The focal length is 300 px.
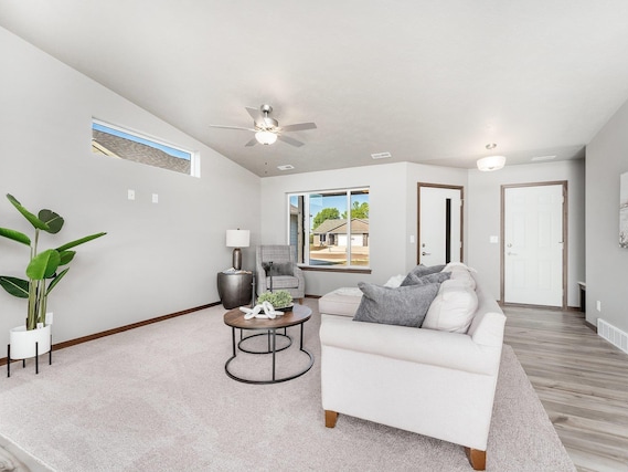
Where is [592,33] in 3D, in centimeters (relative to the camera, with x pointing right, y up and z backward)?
(227, 164, -232)

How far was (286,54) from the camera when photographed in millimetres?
2916

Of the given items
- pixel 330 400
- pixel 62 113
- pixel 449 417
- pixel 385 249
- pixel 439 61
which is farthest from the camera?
pixel 385 249

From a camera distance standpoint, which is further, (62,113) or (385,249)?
(385,249)

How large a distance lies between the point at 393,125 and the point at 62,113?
391 centimetres

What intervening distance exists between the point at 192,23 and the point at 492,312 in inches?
129

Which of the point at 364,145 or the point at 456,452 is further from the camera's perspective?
the point at 364,145

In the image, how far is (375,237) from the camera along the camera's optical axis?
17.5ft

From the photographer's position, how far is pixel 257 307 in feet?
9.06

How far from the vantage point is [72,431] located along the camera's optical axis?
6.25ft

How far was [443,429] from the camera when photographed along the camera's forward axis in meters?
1.53

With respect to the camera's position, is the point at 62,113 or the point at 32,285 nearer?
the point at 32,285

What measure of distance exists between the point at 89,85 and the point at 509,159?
19.6 ft

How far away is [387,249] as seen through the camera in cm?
520

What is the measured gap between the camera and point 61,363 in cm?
297

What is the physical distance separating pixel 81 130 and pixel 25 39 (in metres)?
0.91

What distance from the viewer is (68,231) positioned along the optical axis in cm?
348

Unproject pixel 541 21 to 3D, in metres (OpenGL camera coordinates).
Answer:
(1.79, 1.68, -2.26)

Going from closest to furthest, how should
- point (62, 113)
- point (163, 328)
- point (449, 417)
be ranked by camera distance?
point (449, 417)
point (62, 113)
point (163, 328)

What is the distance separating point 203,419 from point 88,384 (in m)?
1.25

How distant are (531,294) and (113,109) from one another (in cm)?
686

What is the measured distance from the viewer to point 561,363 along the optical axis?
2755 mm

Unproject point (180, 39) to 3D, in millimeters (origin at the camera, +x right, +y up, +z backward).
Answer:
(-1273, 1885, -2901)
